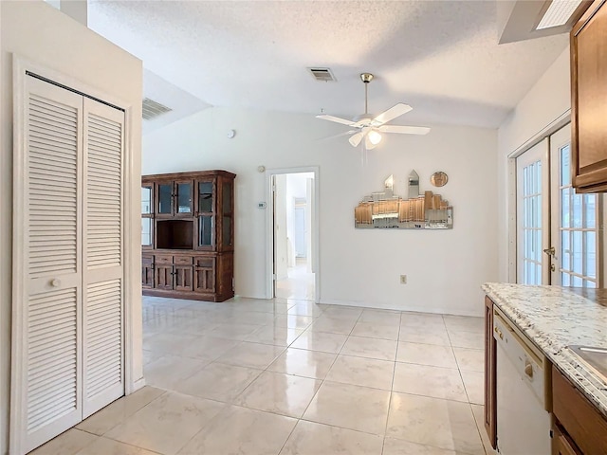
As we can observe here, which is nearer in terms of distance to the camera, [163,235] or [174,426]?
[174,426]

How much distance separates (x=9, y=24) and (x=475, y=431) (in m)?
3.26

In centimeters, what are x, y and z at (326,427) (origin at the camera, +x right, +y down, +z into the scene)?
(14, 117, 187)

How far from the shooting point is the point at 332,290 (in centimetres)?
464

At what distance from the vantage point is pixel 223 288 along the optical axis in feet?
16.1

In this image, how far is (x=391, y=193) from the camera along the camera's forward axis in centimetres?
435

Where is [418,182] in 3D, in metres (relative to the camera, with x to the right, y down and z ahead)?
(1.52, -0.60, 4.23)

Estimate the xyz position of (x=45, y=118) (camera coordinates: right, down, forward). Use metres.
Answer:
(-1.38, -0.59, 1.71)

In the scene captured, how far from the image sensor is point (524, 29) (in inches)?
57.3

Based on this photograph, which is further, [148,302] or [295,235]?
[295,235]

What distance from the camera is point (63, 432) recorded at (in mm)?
1806

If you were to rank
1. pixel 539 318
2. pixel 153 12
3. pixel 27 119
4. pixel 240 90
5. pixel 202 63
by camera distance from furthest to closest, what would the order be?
pixel 240 90 > pixel 202 63 > pixel 153 12 > pixel 27 119 > pixel 539 318

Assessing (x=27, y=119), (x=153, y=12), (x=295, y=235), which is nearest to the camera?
(x=27, y=119)

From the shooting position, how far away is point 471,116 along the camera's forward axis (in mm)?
3545

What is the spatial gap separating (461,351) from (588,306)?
1896mm

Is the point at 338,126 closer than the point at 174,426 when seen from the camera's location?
No

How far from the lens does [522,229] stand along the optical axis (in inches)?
130

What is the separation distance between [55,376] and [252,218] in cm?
348

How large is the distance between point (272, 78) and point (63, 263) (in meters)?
2.55

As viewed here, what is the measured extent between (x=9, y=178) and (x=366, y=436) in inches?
90.6

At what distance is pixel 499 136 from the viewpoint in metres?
3.86

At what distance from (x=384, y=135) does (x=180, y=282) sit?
376 centimetres

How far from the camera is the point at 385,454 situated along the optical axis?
1.65 meters
